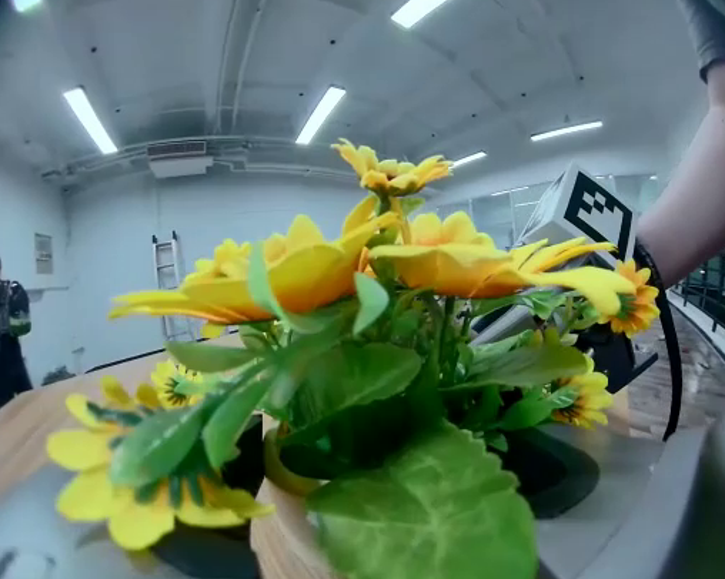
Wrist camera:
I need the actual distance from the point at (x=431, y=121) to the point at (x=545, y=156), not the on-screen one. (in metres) Roughly 2.67 meters.
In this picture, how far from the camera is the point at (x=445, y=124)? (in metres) Roughly 3.90 meters.
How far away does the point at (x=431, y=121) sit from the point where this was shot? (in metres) Roughly 3.82 meters.
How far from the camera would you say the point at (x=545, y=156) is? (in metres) Roughly 3.49 meters.
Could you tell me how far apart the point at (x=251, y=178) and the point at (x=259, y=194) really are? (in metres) Roughly 0.34 meters.
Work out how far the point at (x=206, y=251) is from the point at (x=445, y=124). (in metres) Roughly 5.32 meters.
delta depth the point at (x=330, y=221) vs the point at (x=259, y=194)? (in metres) Roughly 0.76 meters.
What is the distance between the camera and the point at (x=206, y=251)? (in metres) Roughly 3.31 meters.
